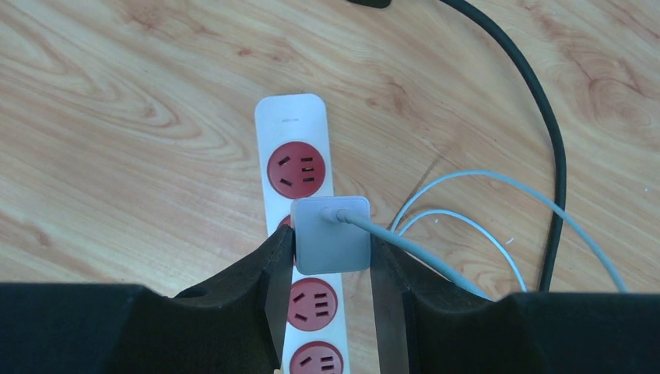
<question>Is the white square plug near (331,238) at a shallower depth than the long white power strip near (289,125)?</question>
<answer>yes</answer>
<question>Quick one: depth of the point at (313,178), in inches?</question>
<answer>8.5 inches</answer>
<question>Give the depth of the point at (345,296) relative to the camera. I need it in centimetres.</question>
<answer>25.6 centimetres</answer>
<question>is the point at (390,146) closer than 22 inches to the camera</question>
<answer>yes</answer>
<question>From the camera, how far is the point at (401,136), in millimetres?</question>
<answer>250 millimetres</answer>
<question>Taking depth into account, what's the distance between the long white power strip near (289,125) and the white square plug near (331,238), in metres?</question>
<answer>0.100 metres</answer>
